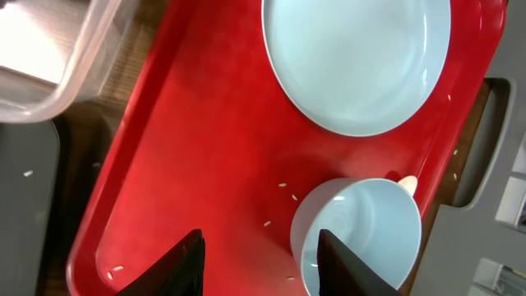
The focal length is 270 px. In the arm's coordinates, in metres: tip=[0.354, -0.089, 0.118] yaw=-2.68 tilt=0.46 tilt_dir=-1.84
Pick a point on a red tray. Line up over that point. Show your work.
Red tray: at (216, 141)
Where the gripper would land: (212, 172)
Gap right in the image ≈ 0.003 m
Gap up in the image ≈ 0.026 m
Image right, in the arm's axes = (cos(yaw), sin(yaw)) = (cos(-2.68), sin(-2.68)) = (-0.895, -0.445)
Image up, in the arm's axes = (-sin(yaw), cos(yaw)) = (0.445, -0.895)
Move = gap right × image right + gap up × image up = 0.003 × (-0.895, -0.445) + 0.026 × (0.445, -0.895) = (0.009, -0.025) m
New position = tip + move = (0.354, -0.089) + (0.009, -0.025) = (0.363, -0.114) m
Length of the move = √(0.009² + (-0.025)²) = 0.027 m
Lined up before the move (within 0.02 m)? 0.027 ≥ 0.02, so no
